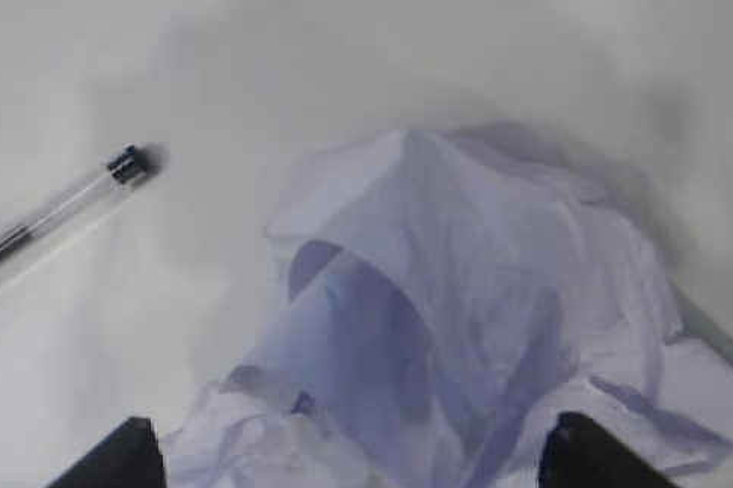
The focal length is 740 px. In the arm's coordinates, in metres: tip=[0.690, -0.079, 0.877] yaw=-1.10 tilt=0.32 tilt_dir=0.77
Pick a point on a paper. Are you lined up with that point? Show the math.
Paper: pixel (457, 402)
Going straight down, the gripper lands at: (347, 435)
Error right in the image ≈ 0.019 m
Error up in the image ≈ 0.003 m
Image right, in the arm's axes = (cos(yaw), sin(yaw)) = (cos(-1.10), sin(-1.10)) = (0.454, -0.891)
Image up, in the arm's axes = (-sin(yaw), cos(yaw)) = (0.891, 0.454)
Move = error right · image right + error up · image up = 0.019 · (0.454, -0.891) + 0.003 · (0.891, 0.454) = (0.011, -0.016) m
Goal = tip + move = (0.690, -0.079) + (0.011, -0.016) = (0.701, -0.095) m
Length of the move = √(0.011² + (-0.016)²) = 0.019 m
Lined up (within 0.02 m)? 0.019 < 0.02, so yes
